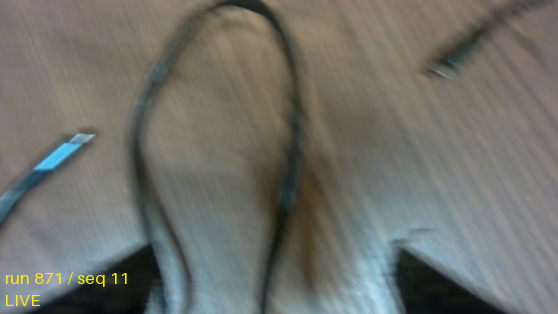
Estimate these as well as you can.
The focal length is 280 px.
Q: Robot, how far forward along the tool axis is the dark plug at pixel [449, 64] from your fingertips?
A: 92 mm
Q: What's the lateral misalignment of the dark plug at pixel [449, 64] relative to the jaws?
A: right by 95 mm
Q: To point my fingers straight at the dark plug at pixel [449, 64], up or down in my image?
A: up
